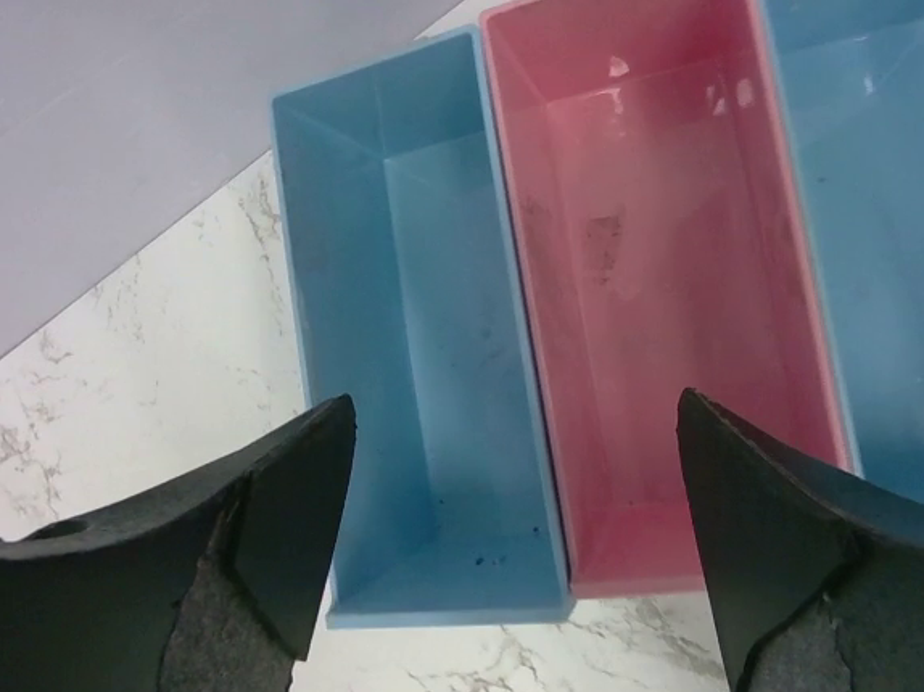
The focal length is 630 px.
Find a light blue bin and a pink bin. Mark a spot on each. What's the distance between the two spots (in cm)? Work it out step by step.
Light blue bin: at (417, 346), depth ~ 25.8 cm
Pink bin: at (657, 264), depth ~ 23.8 cm
Offset in the image plane ~ 9.9 cm
Depth offset = 25.8 - 23.8 = 2.0 cm
Total distance = sqrt(offset in the image plane**2 + depth offset**2) = sqrt(9.9**2 + 2.0**2) = 10.1 cm
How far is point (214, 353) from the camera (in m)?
0.28
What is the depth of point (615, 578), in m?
0.17
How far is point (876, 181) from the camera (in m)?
0.22
